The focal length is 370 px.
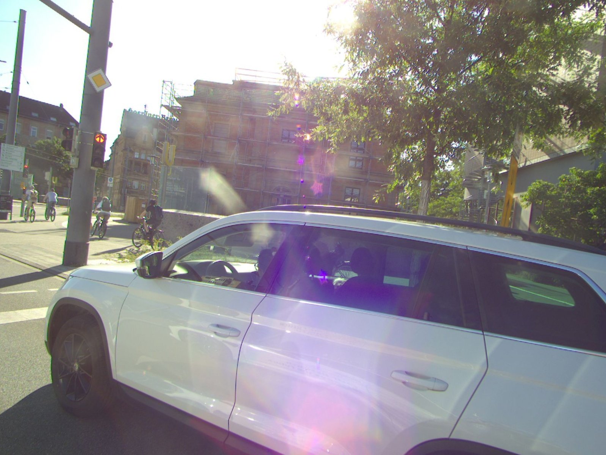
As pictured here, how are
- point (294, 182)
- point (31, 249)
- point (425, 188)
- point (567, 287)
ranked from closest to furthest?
point (567, 287), point (425, 188), point (31, 249), point (294, 182)

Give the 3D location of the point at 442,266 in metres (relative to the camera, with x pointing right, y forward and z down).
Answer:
(0.66, 1.75, 0.18)

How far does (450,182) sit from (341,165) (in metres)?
28.4

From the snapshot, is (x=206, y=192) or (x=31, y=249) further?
(x=206, y=192)

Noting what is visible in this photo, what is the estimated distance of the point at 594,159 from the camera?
12.9 feet

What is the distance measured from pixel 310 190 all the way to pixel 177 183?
11.8m

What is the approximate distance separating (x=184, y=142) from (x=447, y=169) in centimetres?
3178

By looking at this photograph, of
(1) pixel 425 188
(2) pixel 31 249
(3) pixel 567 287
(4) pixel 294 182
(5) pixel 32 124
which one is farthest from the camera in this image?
(5) pixel 32 124

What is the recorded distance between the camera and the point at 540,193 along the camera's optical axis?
20.2 m

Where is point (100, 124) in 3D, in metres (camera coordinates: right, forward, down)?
(-4.86, 9.08, -2.38)

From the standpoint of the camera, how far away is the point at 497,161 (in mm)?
4759

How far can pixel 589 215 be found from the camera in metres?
19.3

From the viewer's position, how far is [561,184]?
65.6ft

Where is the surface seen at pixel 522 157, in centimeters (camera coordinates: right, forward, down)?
(278, 474, -84)

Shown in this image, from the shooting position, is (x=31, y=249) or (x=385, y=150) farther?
(x=31, y=249)

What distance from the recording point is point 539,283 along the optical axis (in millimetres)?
1621

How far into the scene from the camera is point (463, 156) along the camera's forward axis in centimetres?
482

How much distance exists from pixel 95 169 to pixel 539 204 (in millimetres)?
22617

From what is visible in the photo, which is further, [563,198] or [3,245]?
[563,198]

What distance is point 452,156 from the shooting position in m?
4.91

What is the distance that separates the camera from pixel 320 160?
31468 mm

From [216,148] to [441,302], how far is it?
33.0 m

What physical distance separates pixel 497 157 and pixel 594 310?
10.8 ft
